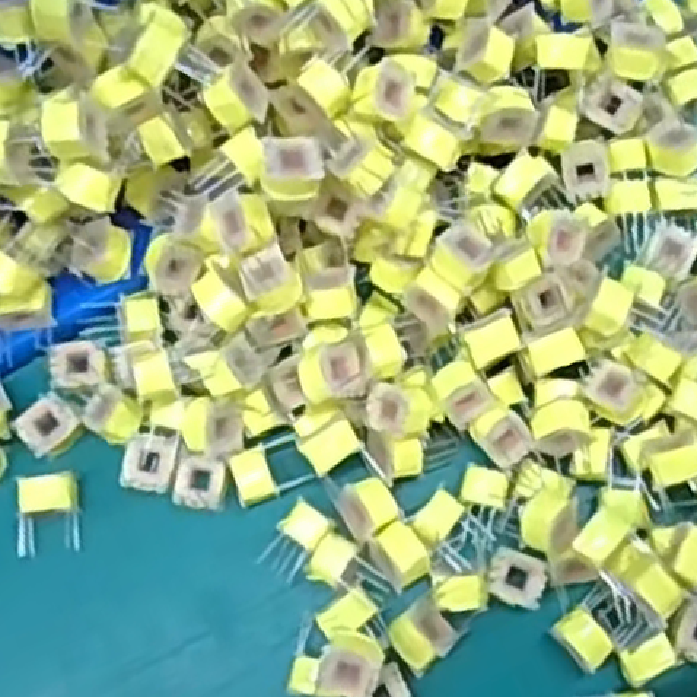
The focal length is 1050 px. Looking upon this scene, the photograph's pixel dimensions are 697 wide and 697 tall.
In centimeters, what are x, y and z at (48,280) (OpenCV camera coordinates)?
(-8.8, -2.0, 31.8)

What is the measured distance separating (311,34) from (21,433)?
0.143 m

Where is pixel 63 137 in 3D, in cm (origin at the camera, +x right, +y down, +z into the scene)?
(-7.0, -5.2, 26.6)

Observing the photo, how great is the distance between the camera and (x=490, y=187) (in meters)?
0.315

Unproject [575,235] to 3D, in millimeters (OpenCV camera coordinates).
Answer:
(67, -33, 305)

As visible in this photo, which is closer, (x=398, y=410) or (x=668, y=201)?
(x=398, y=410)

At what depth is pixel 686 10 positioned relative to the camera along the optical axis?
1.105 ft

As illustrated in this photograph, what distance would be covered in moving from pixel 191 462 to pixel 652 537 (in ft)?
0.444

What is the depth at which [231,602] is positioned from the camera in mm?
310

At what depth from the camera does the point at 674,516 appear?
29.9 centimetres

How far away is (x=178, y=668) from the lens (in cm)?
30.8

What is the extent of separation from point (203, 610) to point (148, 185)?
126mm

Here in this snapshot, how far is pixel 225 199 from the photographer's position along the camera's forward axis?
0.982 feet

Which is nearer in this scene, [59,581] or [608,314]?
[608,314]

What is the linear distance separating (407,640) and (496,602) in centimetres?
3.0

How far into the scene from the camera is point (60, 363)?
321 mm

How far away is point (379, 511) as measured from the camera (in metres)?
0.301

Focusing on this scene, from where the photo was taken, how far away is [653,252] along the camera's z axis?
30.5cm

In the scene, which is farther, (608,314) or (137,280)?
(137,280)

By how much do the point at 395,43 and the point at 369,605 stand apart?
0.164 m

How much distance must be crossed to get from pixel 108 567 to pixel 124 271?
87 mm
